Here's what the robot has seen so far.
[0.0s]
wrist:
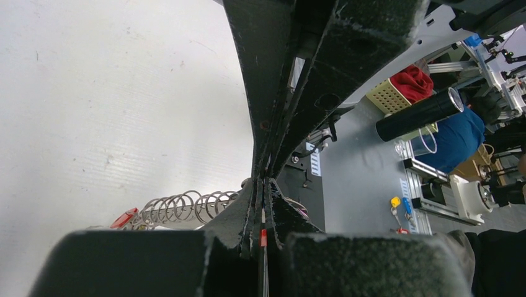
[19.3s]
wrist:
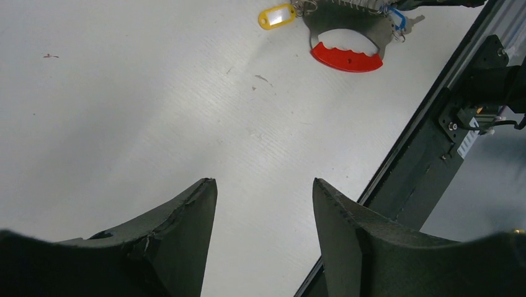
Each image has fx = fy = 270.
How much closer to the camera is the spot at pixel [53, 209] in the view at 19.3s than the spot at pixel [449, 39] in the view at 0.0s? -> 50 mm.
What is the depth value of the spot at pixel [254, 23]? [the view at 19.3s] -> 324 mm.
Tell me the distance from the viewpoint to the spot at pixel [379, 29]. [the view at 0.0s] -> 70 mm.
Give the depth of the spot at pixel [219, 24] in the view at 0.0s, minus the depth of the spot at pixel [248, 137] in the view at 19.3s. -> 224 mm.
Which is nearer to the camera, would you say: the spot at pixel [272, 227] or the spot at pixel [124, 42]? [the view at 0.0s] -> The spot at pixel [272, 227].
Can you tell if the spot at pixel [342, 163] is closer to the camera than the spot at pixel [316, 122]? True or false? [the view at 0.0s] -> False.
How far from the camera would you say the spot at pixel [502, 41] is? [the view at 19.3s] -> 483 mm.
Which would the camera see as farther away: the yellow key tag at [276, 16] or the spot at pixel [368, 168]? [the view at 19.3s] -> The spot at pixel [368, 168].
